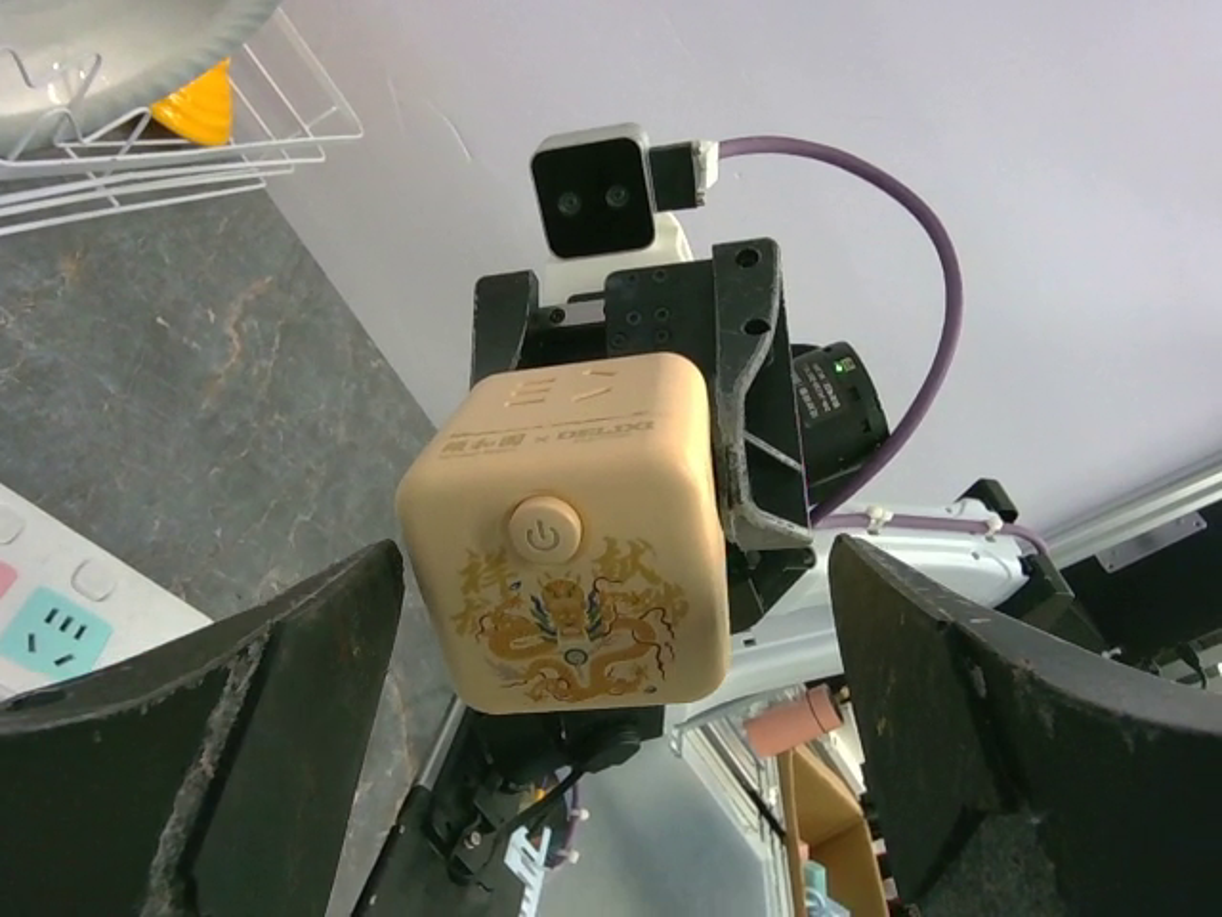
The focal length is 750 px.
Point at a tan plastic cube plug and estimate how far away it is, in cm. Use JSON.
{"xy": [566, 543], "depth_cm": 12.8}
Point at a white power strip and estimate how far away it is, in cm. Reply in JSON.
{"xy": [79, 612], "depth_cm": 31.0}
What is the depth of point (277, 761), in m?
0.096
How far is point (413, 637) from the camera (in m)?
0.545
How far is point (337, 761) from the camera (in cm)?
11.6
